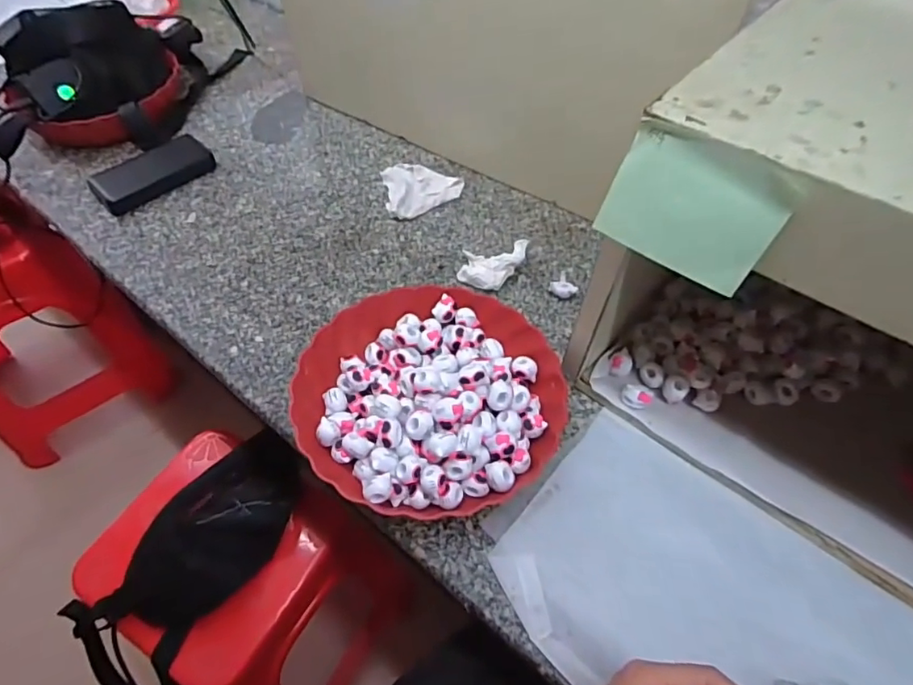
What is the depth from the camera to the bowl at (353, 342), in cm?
50.5
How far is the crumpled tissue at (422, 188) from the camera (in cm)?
72.2
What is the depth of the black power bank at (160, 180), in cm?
74.9
